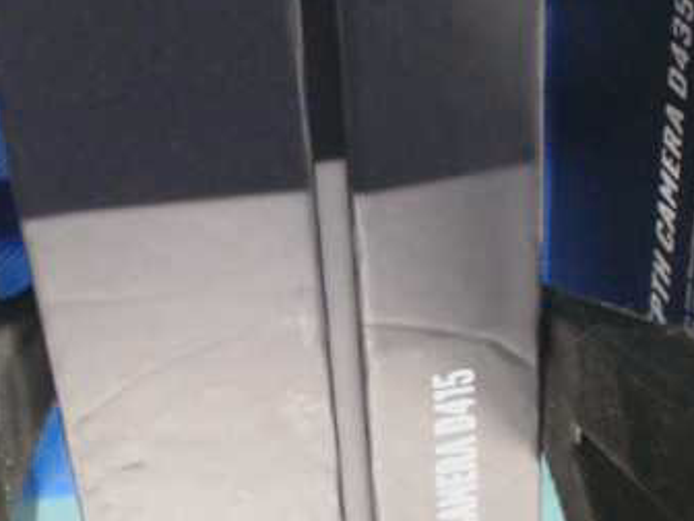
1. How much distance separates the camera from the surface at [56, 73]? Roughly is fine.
about 0.12 m
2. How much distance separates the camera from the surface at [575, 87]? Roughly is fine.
about 0.22 m
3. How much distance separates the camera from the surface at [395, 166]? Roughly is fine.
about 0.13 m
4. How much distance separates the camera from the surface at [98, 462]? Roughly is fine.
about 0.15 m
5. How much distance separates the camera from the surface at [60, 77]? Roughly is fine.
about 0.12 m
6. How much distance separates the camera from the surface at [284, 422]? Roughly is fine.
about 0.15 m
